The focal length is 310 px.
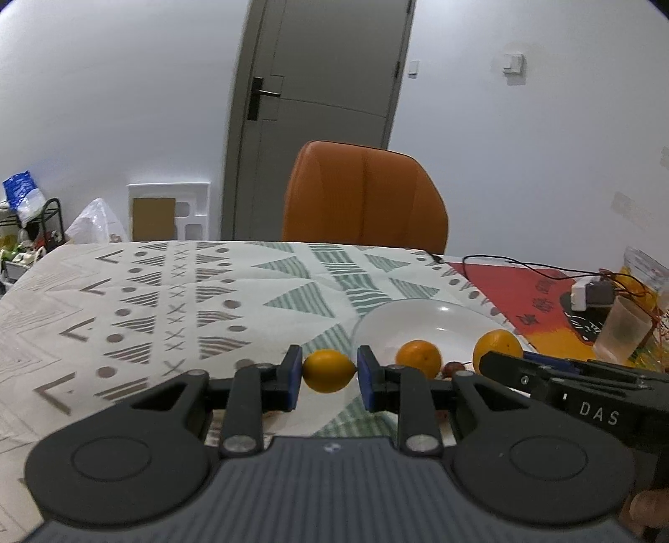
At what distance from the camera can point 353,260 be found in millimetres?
483

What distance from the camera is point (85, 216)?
1.148 metres

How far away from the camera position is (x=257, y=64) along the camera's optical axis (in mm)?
1260

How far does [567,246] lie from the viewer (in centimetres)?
72.2

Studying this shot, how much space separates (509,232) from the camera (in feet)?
3.094

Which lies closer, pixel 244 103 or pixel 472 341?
pixel 472 341

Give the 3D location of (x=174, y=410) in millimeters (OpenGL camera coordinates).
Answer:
(-40, -34, -67)

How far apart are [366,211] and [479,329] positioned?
21.74 inches

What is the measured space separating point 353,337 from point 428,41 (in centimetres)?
166.8

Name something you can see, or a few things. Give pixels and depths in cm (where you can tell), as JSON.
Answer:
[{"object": "small red fruit", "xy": [452, 368]}, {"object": "clear glass plate", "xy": [422, 318]}, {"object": "white adapter", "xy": [585, 294], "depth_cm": 47.2}, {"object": "small yellow-orange fruit", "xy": [328, 371], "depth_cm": 12.8}, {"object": "plastic cup", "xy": [622, 333]}, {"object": "orange chair", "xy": [364, 196], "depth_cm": 80.1}]

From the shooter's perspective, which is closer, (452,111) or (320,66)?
(452,111)

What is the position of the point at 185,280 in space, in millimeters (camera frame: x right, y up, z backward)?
(-181, -2, -355)

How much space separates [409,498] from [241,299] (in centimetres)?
32.1

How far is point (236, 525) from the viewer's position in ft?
0.119

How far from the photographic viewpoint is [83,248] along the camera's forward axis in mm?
374

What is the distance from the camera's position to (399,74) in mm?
1481

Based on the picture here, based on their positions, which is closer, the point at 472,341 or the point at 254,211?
the point at 472,341

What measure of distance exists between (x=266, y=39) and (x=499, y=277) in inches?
59.83
